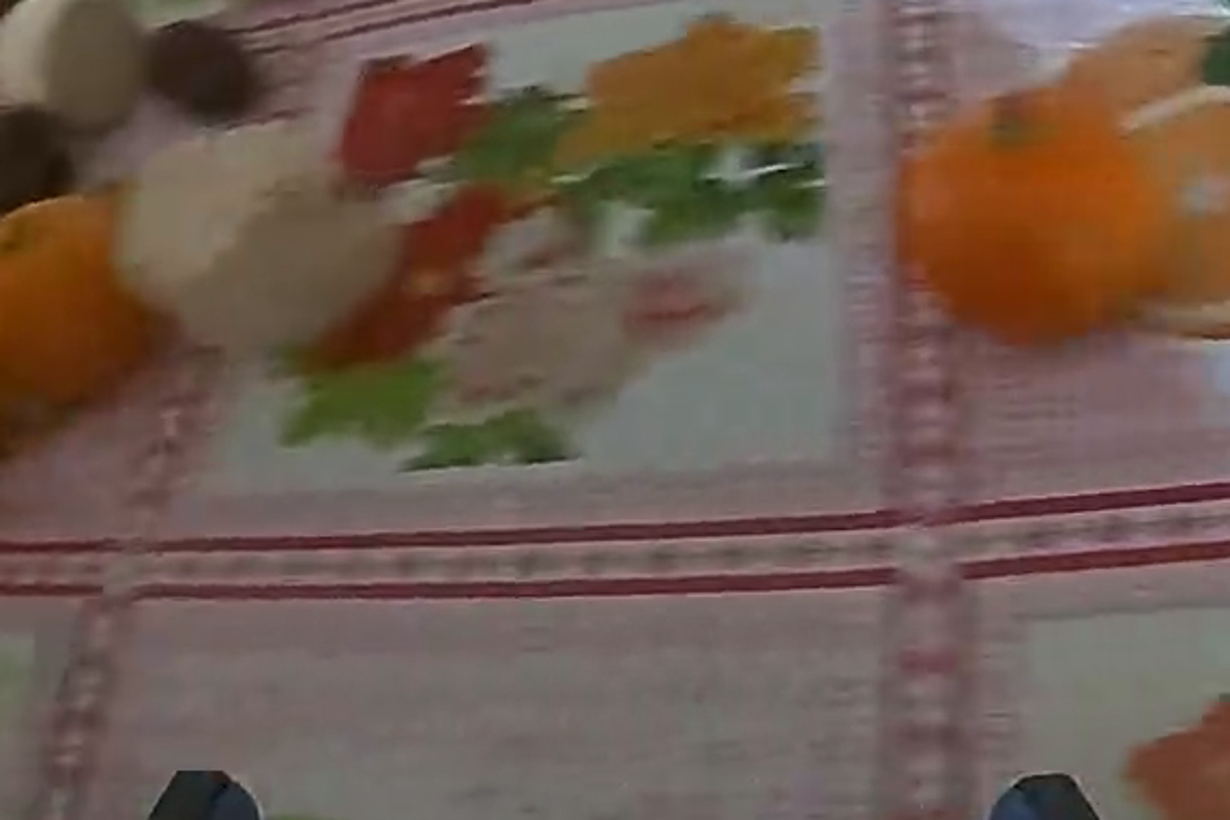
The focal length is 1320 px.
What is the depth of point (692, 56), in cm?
22.0
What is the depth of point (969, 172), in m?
0.16
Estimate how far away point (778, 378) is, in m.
0.18
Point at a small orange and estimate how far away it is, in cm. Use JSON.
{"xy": [1029, 205], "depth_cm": 15.3}
